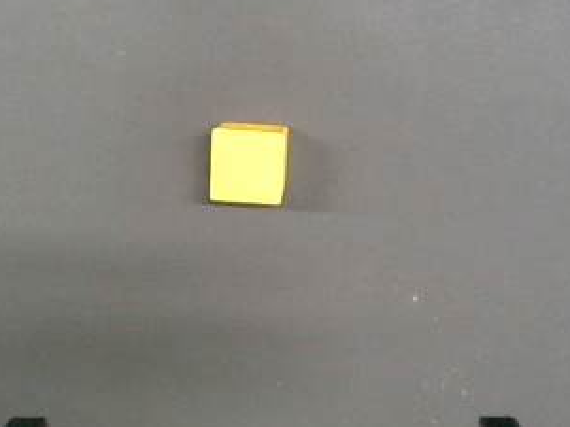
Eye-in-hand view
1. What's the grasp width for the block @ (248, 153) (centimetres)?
5.1 centimetres
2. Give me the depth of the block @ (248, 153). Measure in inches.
19.5 inches
